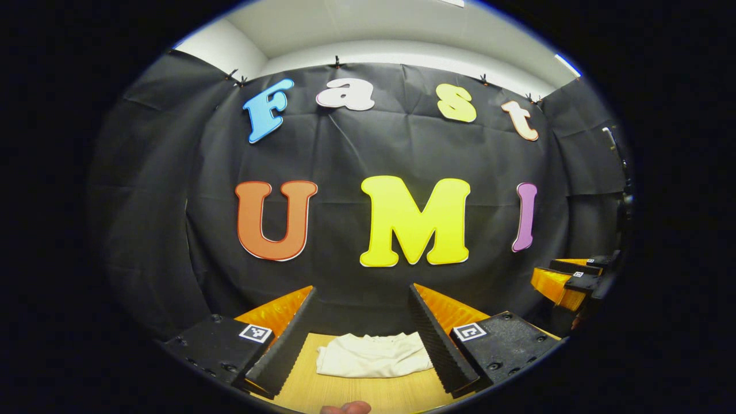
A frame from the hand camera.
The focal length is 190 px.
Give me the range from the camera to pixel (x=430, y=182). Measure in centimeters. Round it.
around 51 centimeters
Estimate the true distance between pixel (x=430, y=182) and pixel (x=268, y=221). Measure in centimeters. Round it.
around 51 centimeters
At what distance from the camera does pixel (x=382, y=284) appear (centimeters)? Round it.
around 49 centimeters
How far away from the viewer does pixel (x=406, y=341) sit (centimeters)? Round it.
around 45 centimeters
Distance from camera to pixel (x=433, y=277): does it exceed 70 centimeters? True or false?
false
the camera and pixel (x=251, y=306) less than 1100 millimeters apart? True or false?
true
